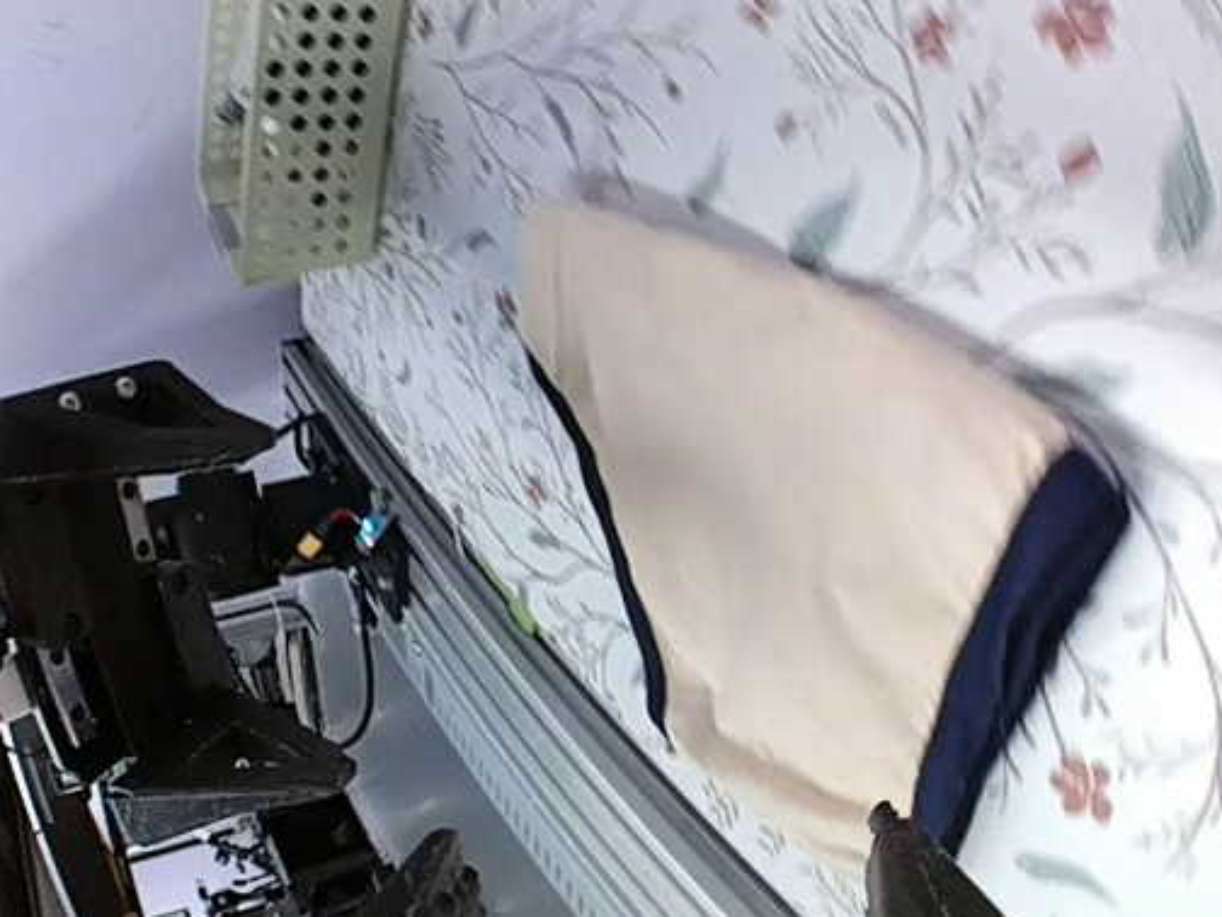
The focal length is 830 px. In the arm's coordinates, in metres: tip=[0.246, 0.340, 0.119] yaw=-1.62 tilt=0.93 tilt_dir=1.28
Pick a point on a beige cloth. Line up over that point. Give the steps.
Beige cloth: at (820, 476)
Going straight down, the gripper lands at: (1058, 616)
Offset right in the image: about -0.073 m
Offset up in the image: about 0.012 m
Image right, in the arm's axes = (cos(yaw), sin(yaw)) = (cos(-1.62), sin(-1.62)) = (-0.049, -0.999)
Image up, in the arm's axes = (-sin(yaw), cos(yaw)) = (0.999, -0.049)
Move = offset right * image right + offset up * image up = -0.073 * (-0.049, -0.999) + 0.012 * (0.999, -0.049) = (0.016, 0.072) m
Target = tip + move = (0.246, 0.340) + (0.016, 0.072) = (0.262, 0.412) m
Distance to move = sqrt(0.016^2 + 0.072^2) = 0.074 m
Lined up before the move (within 0.02 m)? 0.074 >= 0.02, so no
